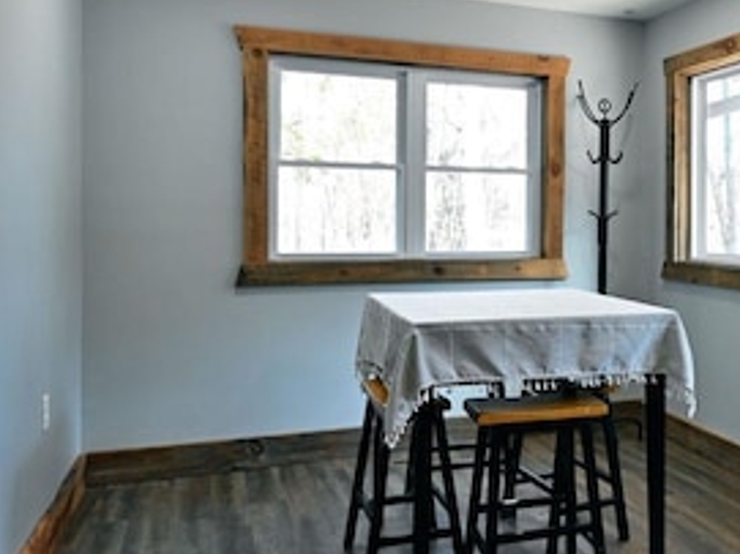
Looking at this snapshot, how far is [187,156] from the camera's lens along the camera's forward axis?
420 cm

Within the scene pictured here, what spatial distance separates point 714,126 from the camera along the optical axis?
13.4 feet

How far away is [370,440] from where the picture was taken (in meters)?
3.30

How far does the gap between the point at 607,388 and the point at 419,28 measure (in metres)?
2.42

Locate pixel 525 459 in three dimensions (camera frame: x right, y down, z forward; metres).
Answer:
(0.83, 0.96, 4.18)

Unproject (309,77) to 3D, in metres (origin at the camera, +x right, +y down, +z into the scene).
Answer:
(-0.29, -1.06, 4.33)

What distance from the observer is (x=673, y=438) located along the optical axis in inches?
167

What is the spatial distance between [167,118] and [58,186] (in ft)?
2.48

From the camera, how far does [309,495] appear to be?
387 centimetres

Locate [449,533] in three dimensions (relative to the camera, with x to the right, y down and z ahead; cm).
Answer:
(29, 87, 277)

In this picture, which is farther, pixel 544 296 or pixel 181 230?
pixel 181 230

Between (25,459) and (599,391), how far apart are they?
195 centimetres

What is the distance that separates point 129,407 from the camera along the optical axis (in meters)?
4.21

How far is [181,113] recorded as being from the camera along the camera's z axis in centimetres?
418

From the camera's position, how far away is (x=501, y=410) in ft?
8.65

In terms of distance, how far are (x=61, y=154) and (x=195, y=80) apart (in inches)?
32.0

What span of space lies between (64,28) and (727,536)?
3.47 metres

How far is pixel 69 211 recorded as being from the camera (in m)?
3.84

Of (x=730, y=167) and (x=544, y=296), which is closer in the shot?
(x=544, y=296)

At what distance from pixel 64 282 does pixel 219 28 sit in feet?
4.68
